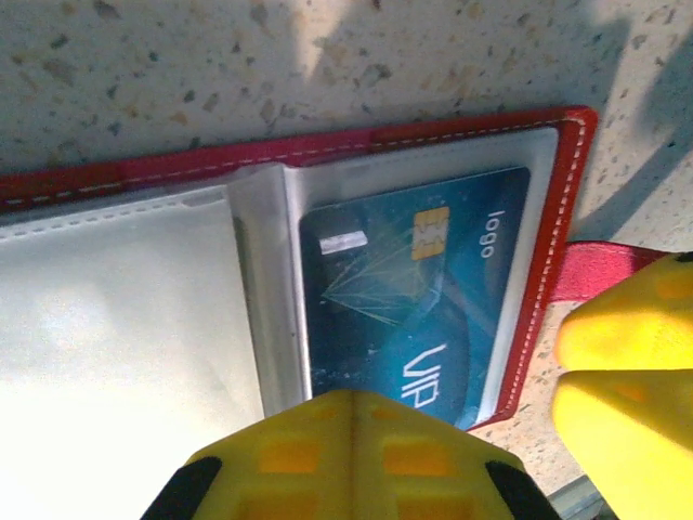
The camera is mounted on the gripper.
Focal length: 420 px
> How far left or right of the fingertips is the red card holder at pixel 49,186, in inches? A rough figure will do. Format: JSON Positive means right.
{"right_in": -2}
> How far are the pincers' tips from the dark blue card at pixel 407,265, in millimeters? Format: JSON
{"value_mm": 35}
